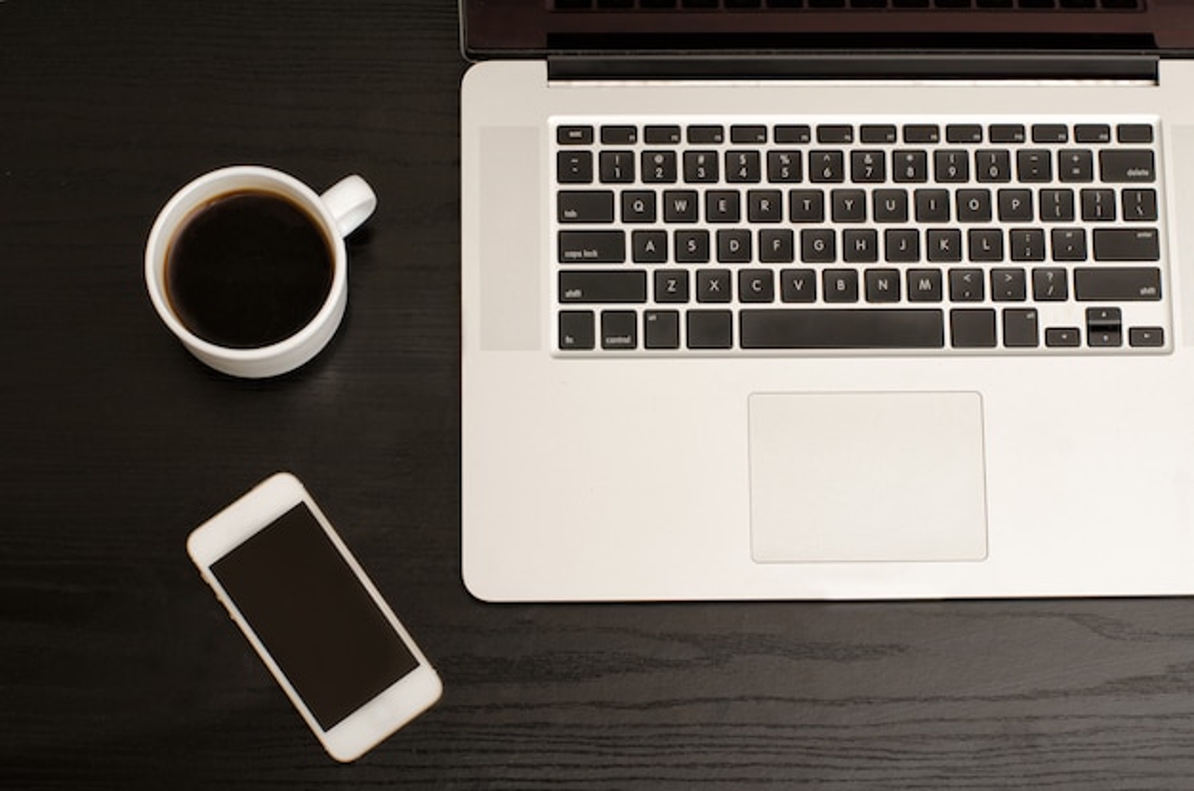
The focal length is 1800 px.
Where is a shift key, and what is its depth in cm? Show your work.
Position in the image: (603, 286)
Endpoints: (559, 286), (645, 286)
Size in pixels = 645 - 559 = 86 px
Actual size ≈ 3.9 cm
Distance from the camera = focal length × actual size / size in pixels = 1800 × 3.9 / 86 = 81.6 cm
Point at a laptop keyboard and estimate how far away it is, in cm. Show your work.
Position in the image: (859, 239)
Endpoints: (555, 233), (1162, 244)
Size in pixels = √((1162 - 555)² + (244 - 233)²) = 607 px
Actual size ≈ 27.5 cm
Distance from the camera = focal length × actual size / size in pixels = 1800 × 27.5 / 607 = 81.5 cm
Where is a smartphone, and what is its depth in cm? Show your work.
Position in the image: (313, 618)
Endpoints: (233, 504), (393, 729)
Size in pixels = √((393 - 233)² + (729 - 504)²) = 276 px
Actual size ≈ 12.3 cm
Distance from the camera = focal length × actual size / size in pixels = 1800 × 12.3 / 276 = 80.2 cm
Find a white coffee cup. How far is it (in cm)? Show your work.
Position in the image: (306, 199)
Endpoints: (184, 344), (349, 176)
Size in pixels = √((349 - 184)² + (344 - 176)²) = 235 px
Actual size ≈ 10.4 cm
Distance from the camera = focal length × actual size / size in pixels = 1800 × 10.4 / 235 = 79.7 cm
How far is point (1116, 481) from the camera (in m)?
0.81
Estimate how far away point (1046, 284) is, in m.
0.81
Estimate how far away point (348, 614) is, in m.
0.80
